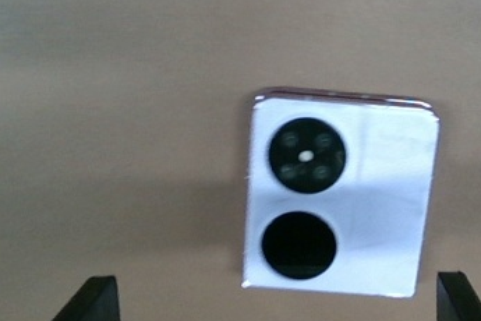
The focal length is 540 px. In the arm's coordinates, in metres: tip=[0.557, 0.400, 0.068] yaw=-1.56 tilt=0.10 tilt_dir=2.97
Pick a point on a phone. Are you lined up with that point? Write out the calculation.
Phone: at (342, 193)
Going straight down, the gripper lands at: (287, 210)
Gap right in the image: about 0.021 m
Gap up in the image: about 0.007 m
Image right, in the arm's axes = (cos(yaw), sin(yaw)) = (cos(-1.56), sin(-1.56)) = (0.011, -1.000)
Image up, in the arm's axes = (-sin(yaw), cos(yaw)) = (1.000, 0.011)
Move = gap right * image right + gap up * image up = 0.021 * (0.011, -1.000) + 0.007 * (1.000, 0.011) = (0.007, -0.021) m
Target = tip + move = (0.557, 0.400) + (0.007, -0.021) = (0.564, 0.379) m
Length of the move = sqrt(0.007^2 + (-0.021)^2) = 0.022 m
Lined up (within 0.02 m)? 0.022 >= 0.02, so no
